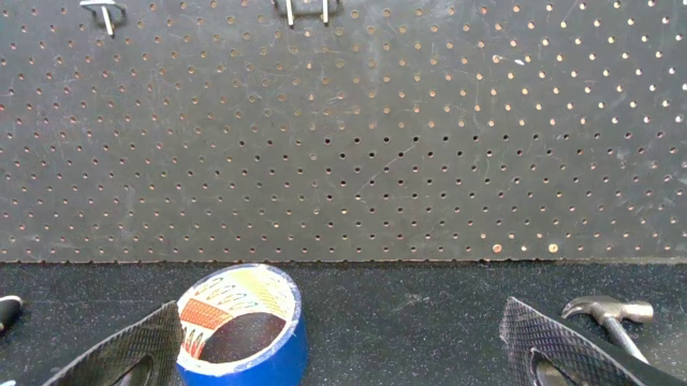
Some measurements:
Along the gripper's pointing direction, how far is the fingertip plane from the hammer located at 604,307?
12 cm
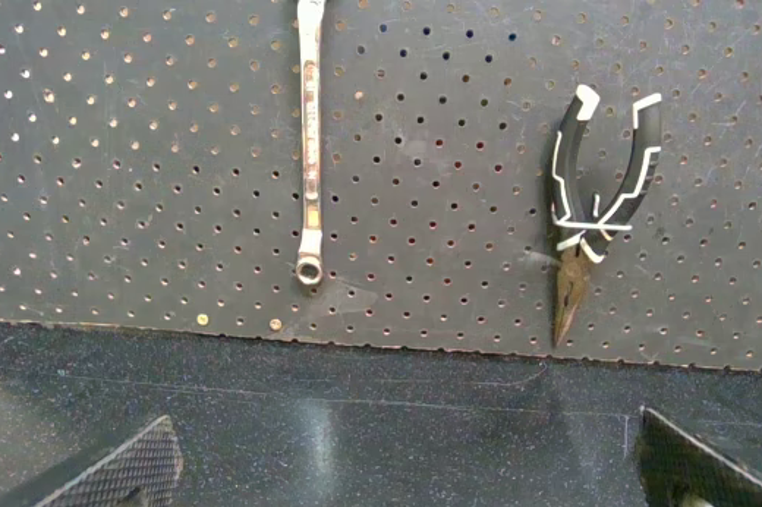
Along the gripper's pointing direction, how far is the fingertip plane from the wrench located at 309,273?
21 cm
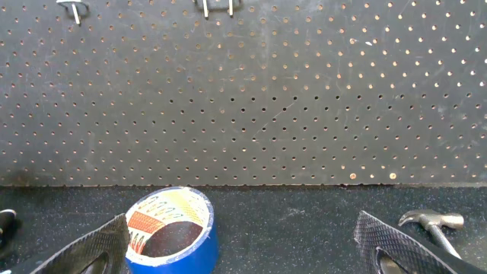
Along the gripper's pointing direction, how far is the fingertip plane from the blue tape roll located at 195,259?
6 cm
